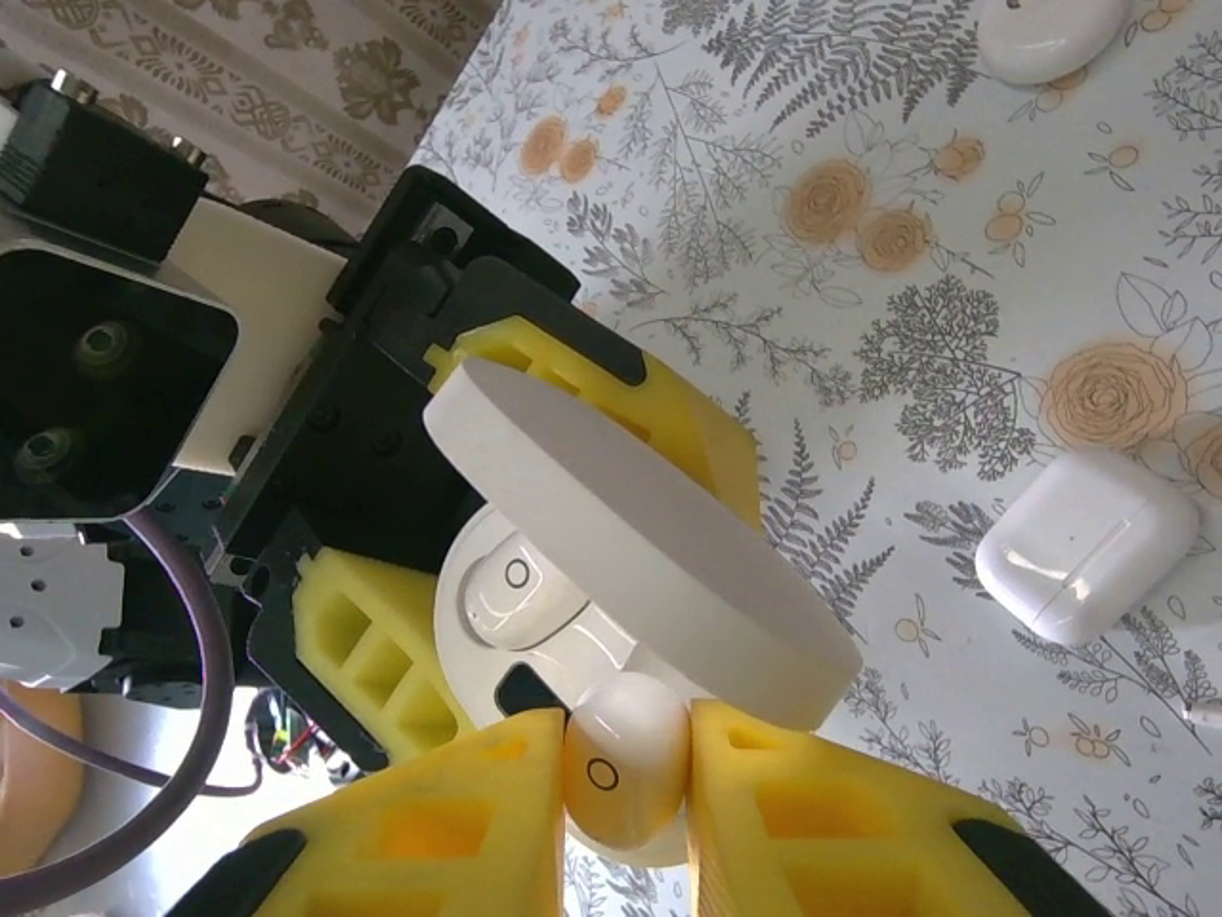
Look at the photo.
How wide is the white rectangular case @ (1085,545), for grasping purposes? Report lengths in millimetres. 59 millimetres
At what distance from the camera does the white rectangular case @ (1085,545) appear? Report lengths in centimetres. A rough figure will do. 22 centimetres
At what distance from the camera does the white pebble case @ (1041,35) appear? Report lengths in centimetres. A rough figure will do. 27 centimetres
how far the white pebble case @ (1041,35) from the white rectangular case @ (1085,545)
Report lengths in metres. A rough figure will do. 0.19 metres
